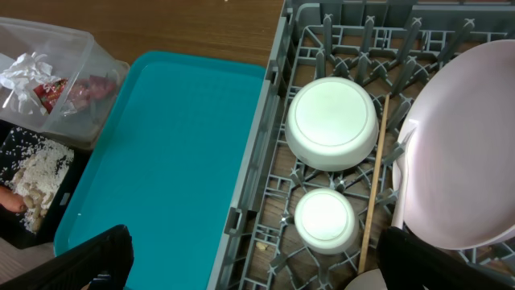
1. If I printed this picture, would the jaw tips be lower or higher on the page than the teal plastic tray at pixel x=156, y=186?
lower
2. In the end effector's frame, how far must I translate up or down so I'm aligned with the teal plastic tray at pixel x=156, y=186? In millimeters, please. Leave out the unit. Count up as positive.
-177
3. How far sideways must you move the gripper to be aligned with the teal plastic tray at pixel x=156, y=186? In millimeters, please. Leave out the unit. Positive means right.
-169
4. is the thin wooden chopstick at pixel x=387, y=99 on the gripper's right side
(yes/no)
yes
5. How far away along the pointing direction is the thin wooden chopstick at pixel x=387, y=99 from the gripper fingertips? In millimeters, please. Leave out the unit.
289
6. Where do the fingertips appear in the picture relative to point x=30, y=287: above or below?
above
